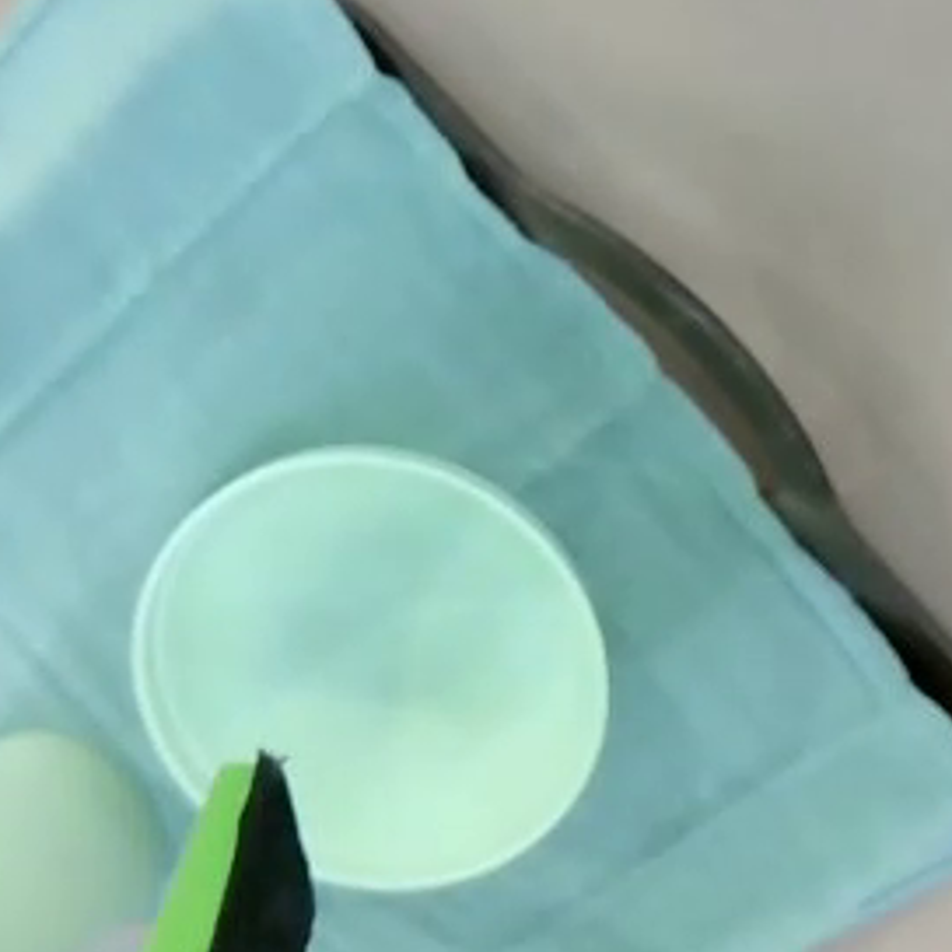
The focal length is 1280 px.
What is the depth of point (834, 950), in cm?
35.9
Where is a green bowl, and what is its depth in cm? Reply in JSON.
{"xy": [372, 663], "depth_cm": 33.2}
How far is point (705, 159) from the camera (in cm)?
32.0
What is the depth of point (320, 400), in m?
0.327
